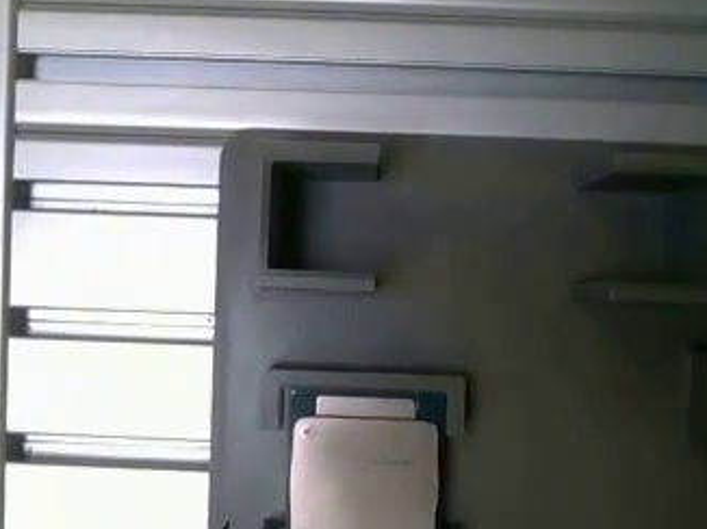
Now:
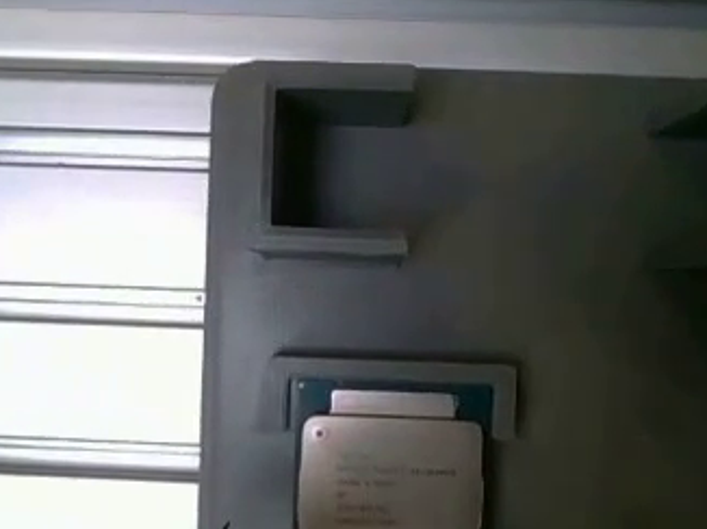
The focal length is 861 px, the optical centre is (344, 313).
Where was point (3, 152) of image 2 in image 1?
[47, 200]
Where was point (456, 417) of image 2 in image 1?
[417, 418]
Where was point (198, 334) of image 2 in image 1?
[209, 350]
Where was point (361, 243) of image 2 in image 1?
[337, 282]
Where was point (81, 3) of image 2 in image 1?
[112, 78]
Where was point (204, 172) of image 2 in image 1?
[214, 217]
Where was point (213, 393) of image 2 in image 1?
[221, 398]
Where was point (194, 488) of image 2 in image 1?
[205, 476]
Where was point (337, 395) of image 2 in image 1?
[321, 400]
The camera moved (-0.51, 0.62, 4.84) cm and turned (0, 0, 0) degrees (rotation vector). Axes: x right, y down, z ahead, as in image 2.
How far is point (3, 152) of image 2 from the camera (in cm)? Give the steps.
Same point in image 1: (47, 200)
Lens distortion: small
Corrected for the turn = (47, 200) rotated by (0, 0, 0) degrees = (47, 200)
Disparity in y = 200 - 152 = 48 px
Pixels from centre = 200 - 313 = -113 px
Depth = (focal length × move down - pixels from centre × move ahead) / disparity = (861 × 0.62 - (-113) × 4.84) / 48 = (533.82 - (-546.92)) / 48 = 1080.74 / 48 = 22.5 cm
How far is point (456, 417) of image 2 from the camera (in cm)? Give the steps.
Same point in image 1: (417, 418)
Lens distortion: small
Corrected for the turn = (417, 418) rotated by (0, 0, 0) degrees = (417, 418)
Disparity in x = 417 - 456 = -39 px
Pixels from centre = 417 - 344 = 73 px
Depth = (focal length × move right - pixels from centre × move ahead) / disparity = (861 × (-0.51) - 73 × 4.84) / (-39) = (-439.11 - 353.32) / (-39) = -792.43 / (-39) = 20.3 cm
